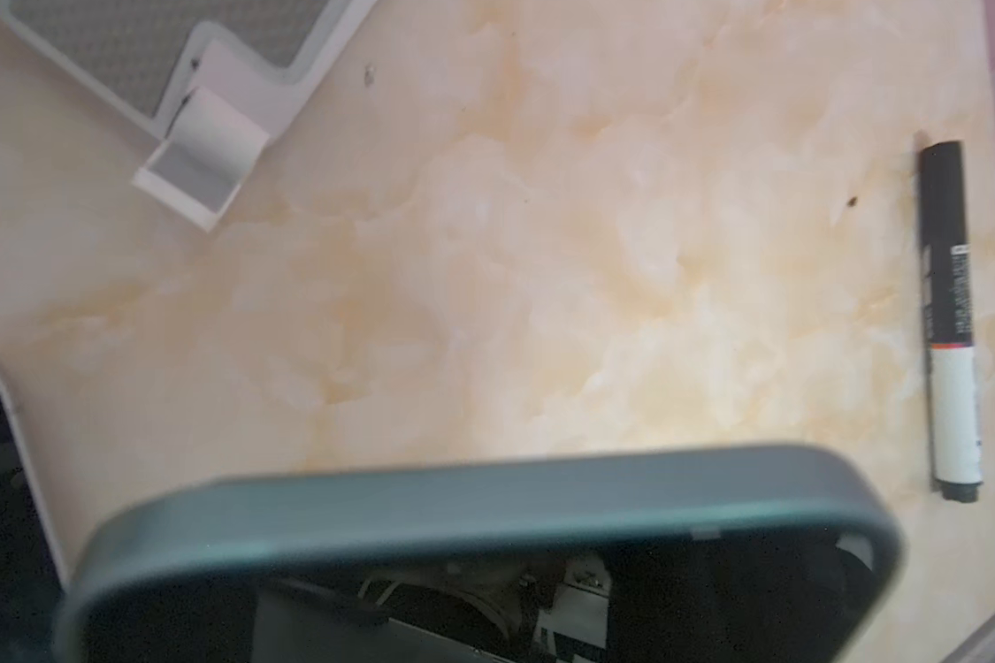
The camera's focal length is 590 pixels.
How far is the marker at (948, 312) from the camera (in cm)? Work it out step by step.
Physical span: about 14.5 cm
Edge pixels: (939, 143), (959, 501)
Apparent span = sqrt((959 - 939)^2 + (501 - 143)^2) = 359 px
Distance = focal length * physical span / apparent span = 590 * 14.5 / 359 = 23.8 cm
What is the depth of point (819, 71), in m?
0.23
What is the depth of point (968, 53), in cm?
28.2
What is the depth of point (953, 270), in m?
0.25
